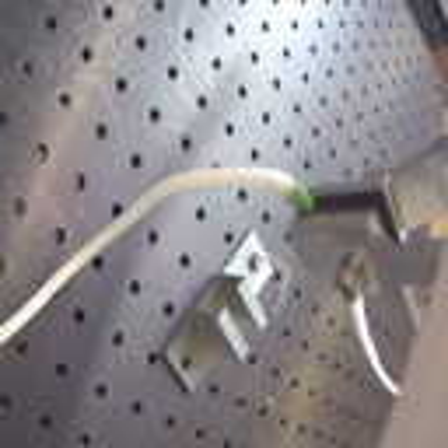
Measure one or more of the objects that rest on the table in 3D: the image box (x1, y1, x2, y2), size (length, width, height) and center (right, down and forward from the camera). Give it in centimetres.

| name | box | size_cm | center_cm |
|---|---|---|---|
| silver metal bracket | [164, 231, 273, 392] | [9.0, 3.1, 2.9] | [0.5, 4.2, 23.2] |

